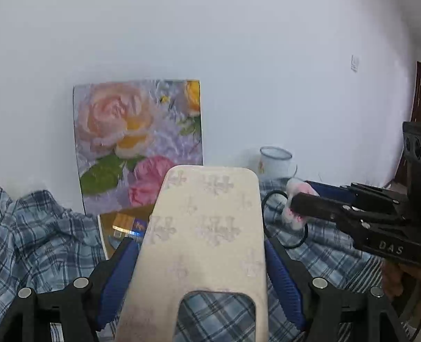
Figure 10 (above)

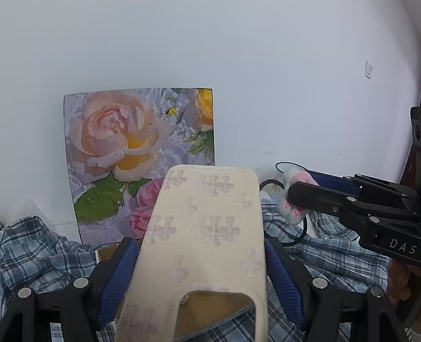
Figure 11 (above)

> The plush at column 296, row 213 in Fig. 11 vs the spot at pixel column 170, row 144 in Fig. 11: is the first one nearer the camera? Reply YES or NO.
YES.
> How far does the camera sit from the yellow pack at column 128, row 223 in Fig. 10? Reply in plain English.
The distance between the lens and the yellow pack at column 128, row 223 in Fig. 10 is 34.0 cm.
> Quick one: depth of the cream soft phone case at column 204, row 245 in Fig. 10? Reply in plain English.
The range from the camera to the cream soft phone case at column 204, row 245 in Fig. 10 is 11.2 cm.
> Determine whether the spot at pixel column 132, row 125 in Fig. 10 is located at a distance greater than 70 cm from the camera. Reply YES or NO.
NO.
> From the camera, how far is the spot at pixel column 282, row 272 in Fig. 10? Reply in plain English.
Relative to the camera, the spot at pixel column 282, row 272 in Fig. 10 sits at a depth of 8.5 cm.
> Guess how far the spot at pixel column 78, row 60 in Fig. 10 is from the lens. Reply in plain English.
The spot at pixel column 78, row 60 in Fig. 10 sits 36.8 cm from the camera.
